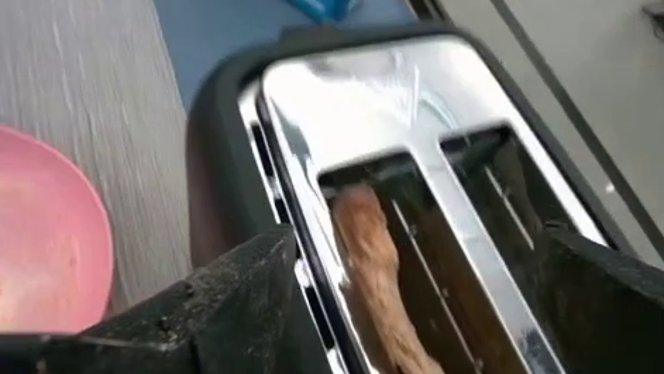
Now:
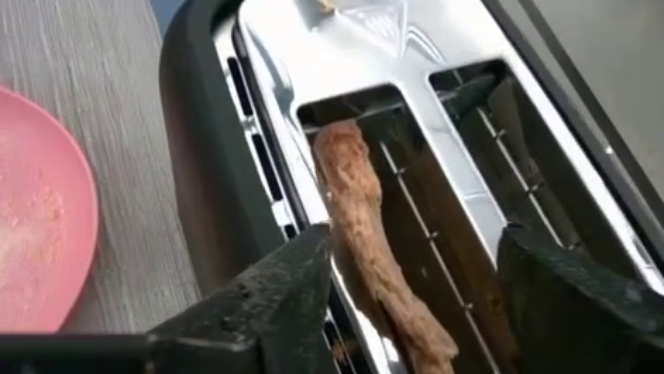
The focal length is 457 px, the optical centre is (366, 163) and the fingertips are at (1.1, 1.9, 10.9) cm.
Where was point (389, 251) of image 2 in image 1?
[406, 317]
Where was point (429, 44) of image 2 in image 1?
[439, 108]
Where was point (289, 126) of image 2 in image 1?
[309, 191]
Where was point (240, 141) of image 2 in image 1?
[262, 201]
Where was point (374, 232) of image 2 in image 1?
[392, 298]
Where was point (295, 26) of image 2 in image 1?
[314, 93]
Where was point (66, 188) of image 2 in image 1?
[83, 234]
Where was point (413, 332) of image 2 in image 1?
out of view
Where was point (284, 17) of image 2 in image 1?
[304, 86]
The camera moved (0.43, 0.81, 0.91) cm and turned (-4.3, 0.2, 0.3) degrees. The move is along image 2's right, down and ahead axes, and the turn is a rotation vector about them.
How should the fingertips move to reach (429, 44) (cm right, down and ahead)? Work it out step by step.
In image 1: (439, 108)
Lens distortion: small
With the camera's turn undone = (439, 108) rotated by (4.3, -0.2, -0.3) degrees = (438, 72)
Disparity in y = 72 - 44 = 28 px
Pixels from centre = 72 - 163 = -91 px
Depth = (focal length * move down - pixels from centre * move ahead) / disparity = (457 * 0.81 - (-91) * 0.91) / 28 = (370.17 - (-82.81)) / 28 = 452.98 / 28 = 16.2 cm
Right of the camera = (x - centre x) * depth / focal length = (429 - 366) * 16.2 / 457 = 2.2 cm
Down from the camera = (y - centre y) * depth / focal length = (44 - 163) * 16.2 / 457 = -4.2 cm
From the fingertips = (right, down, depth) - fingertips = (2.2, -4.2, 16.2) - (1.1, 1.9, 10.9) = (1.1, -6.1, 5.3) cm
If I closed now, would that point be between the fingertips? no
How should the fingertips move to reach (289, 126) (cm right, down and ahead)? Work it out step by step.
In image 1: (309, 191)
Lens distortion: small
With the camera's turn undone = (309, 191) rotated by (4.3, -0.2, -0.3) degrees = (308, 157)
Disparity in y = 157 - 126 = 31 px
Pixels from centre = 157 - 163 = -6 px
Depth = (focal length * move down - pixels from centre * move ahead) / disparity = (457 * 0.81 - (-6) * 0.91) / 31 = (370.17 - (-5.46)) / 31 = 375.63 / 31 = 12.1 cm
Right of the camera = (x - centre x) * depth / focal length = (289 - 366) * 12.1 / 457 = -2.0 cm
Down from the camera = (y - centre y) * depth / focal length = (126 - 163) * 12.1 / 457 = -1.0 cm
From the fingertips = (right, down, depth) - fingertips = (-2.0, -1.0, 12.1) - (1.1, 1.9, 10.9) = (-3.1, -2.9, 1.2) cm
If I closed now, would that point be between the fingertips? no
